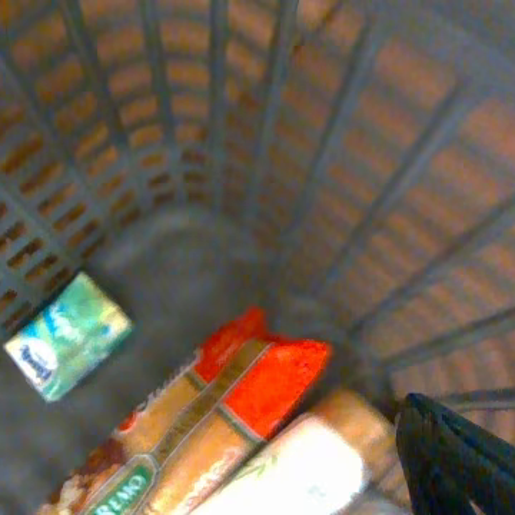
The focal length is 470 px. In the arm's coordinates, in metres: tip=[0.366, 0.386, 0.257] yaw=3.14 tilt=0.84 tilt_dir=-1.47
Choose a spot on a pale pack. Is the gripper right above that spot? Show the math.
Pale pack: at (303, 479)
Where the gripper would land: (222, 435)
Offset right in the picture ≈ 0.044 m
Offset up in the picture ≈ -0.023 m
Picture right, in the arm's axes = (cos(yaw), sin(yaw)) = (cos(3.14), sin(3.14)) = (-1.000, 0.002)
Picture up, in the arm's axes = (-sin(yaw), cos(yaw)) = (-0.002, -1.000)
Move = offset right * picture right + offset up * picture up = 0.044 * (-1.000, 0.002) + (-0.023) * (-0.002, -1.000) = (-0.044, 0.023) m
Goal = tip + move = (0.366, 0.386) + (-0.044, 0.023) = (0.322, 0.409) m
Length of the move = sqrt((-0.044)^2 + 0.023^2) = 0.050 m
Lined up (within 0.02 m)? 0.050 >= 0.02, so no
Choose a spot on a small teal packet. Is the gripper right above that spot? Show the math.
Small teal packet: at (69, 336)
Where the gripper would land: (222, 435)
Offset right in the picture ≈ -0.108 m
Offset up in the picture ≈ 0.065 m
Picture right, in the arm's axes = (cos(yaw), sin(yaw)) = (cos(3.14), sin(3.14)) = (-1.000, 0.002)
Picture up, in the arm's axes = (-sin(yaw), cos(yaw)) = (-0.002, -1.000)
Move = offset right * picture right + offset up * picture up = -0.108 * (-1.000, 0.002) + 0.065 * (-0.002, -1.000) = (0.108, -0.065) m
Goal = tip + move = (0.366, 0.386) + (0.108, -0.065) = (0.474, 0.321) m
Length of the move = sqrt(0.108^2 + (-0.065)^2) = 0.126 m
Lined up (within 0.02 m)? 0.126 >= 0.02, so no
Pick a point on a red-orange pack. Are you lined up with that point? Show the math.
Red-orange pack: at (255, 386)
Where the gripper would land: (222, 435)
Offset right in the picture ≈ 0.019 m
Offset up in the picture ≈ 0.026 m
Picture right, in the arm's axes = (cos(yaw), sin(yaw)) = (cos(3.14), sin(3.14)) = (-1.000, 0.002)
Picture up, in the arm's axes = (-sin(yaw), cos(yaw)) = (-0.002, -1.000)
Move = offset right * picture right + offset up * picture up = 0.019 * (-1.000, 0.002) + 0.026 * (-0.002, -1.000) = (-0.019, -0.026) m
Goal = tip + move = (0.366, 0.386) + (-0.019, -0.026) = (0.347, 0.360) m
Length of the move = sqrt((-0.019)^2 + (-0.026)^2) = 0.032 m
Lined up (within 0.02 m)? 0.032 >= 0.02, so no
